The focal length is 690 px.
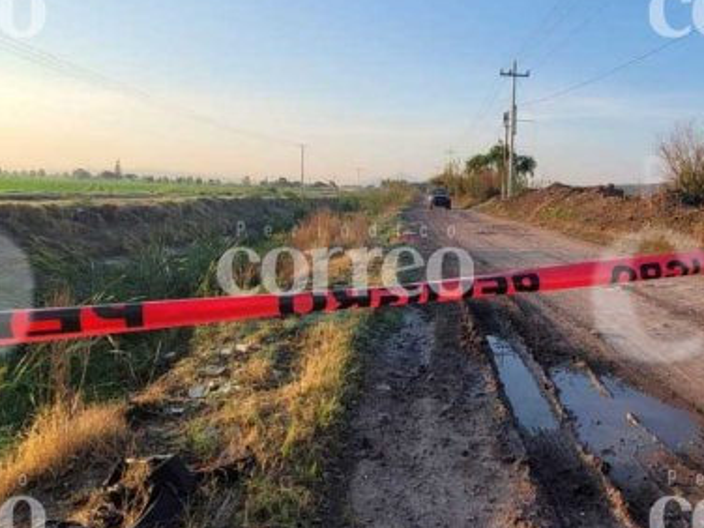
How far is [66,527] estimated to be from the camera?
323 centimetres

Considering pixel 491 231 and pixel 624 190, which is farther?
pixel 624 190

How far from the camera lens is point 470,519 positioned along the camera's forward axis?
137 inches

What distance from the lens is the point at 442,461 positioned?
13.8ft

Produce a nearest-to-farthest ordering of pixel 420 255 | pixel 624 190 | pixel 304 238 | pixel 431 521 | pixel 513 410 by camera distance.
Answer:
1. pixel 431 521
2. pixel 513 410
3. pixel 420 255
4. pixel 304 238
5. pixel 624 190

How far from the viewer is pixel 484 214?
39.1 m

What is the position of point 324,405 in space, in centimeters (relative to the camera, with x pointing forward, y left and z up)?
(478, 19, -97)

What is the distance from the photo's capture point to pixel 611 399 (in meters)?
5.56

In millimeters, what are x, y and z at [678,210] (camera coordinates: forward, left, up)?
(18060, -8513, 1390)

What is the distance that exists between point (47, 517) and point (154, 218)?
26.0 m

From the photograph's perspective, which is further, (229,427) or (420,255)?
(420,255)

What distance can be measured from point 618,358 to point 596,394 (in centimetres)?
114

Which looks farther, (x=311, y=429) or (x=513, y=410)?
(x=513, y=410)

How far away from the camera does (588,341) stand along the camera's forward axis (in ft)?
24.1

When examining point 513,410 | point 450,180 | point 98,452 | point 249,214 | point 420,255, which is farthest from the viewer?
point 450,180

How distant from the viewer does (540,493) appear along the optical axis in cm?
373

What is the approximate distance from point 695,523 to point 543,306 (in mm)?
5832

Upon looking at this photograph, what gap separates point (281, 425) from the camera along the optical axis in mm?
4525

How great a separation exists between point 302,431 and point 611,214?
20.2 m

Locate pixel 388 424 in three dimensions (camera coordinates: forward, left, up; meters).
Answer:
(4.82, -0.25, -1.11)

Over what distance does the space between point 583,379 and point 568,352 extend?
83 cm

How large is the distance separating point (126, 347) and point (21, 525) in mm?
6689

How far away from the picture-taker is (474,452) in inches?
171
